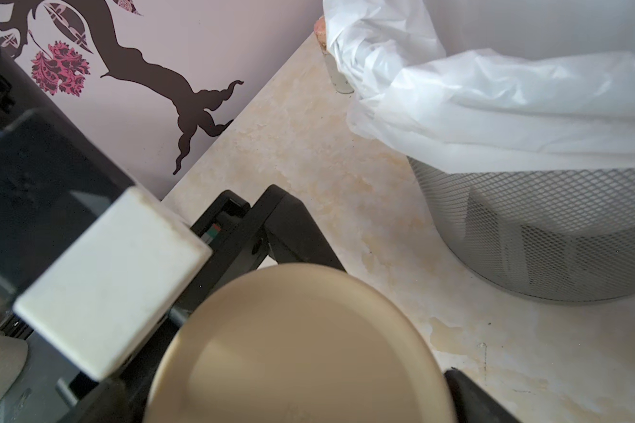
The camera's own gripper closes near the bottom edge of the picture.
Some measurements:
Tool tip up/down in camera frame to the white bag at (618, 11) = Up
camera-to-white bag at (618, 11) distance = 22.9cm
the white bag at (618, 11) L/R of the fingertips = Right
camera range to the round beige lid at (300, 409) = 8.2cm
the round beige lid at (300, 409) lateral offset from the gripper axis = 0.4cm right
